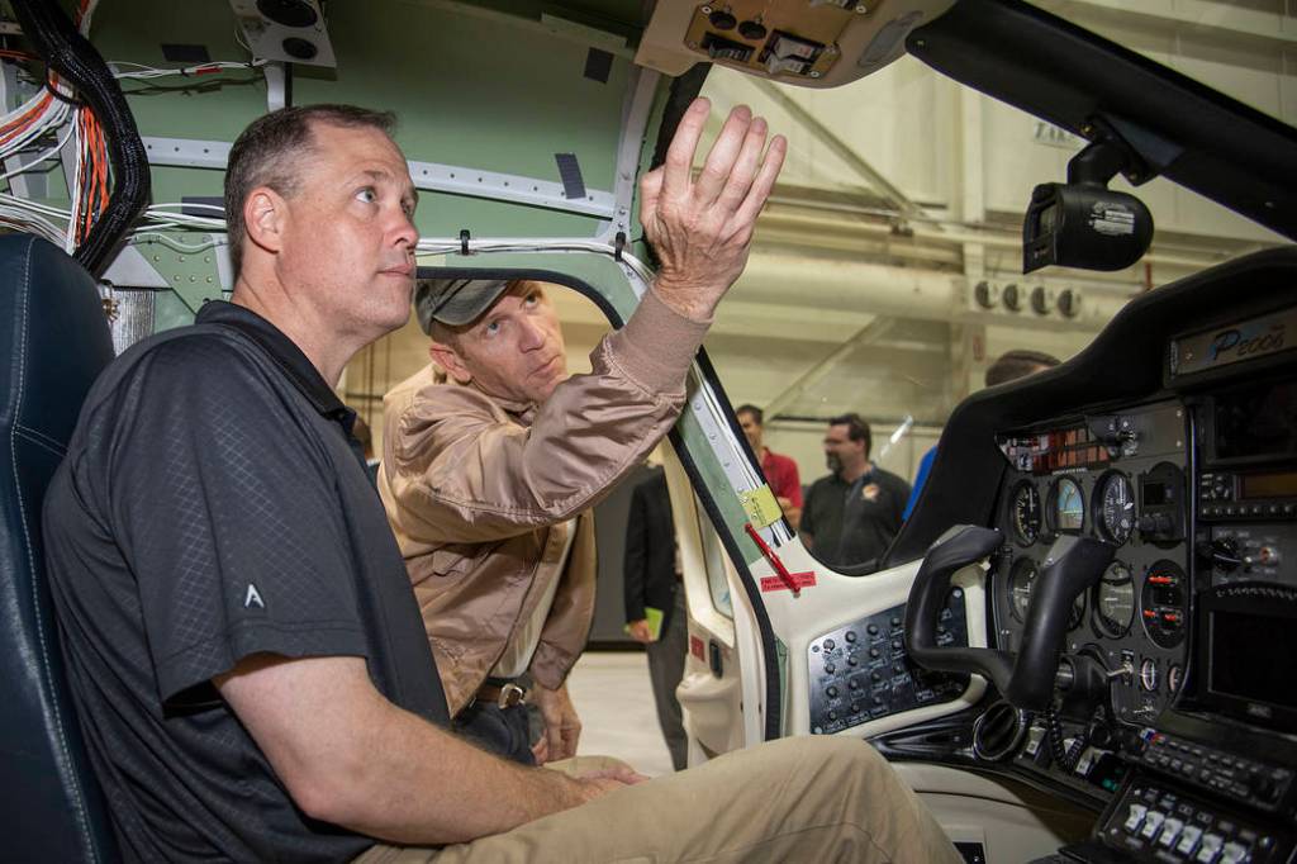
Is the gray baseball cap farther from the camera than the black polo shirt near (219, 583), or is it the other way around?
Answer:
gray baseball cap
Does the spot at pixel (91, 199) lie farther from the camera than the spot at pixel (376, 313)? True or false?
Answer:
true
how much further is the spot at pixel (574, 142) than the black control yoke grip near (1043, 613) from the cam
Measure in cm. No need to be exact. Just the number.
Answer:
29
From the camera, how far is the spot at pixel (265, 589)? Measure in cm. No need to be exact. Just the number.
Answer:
129
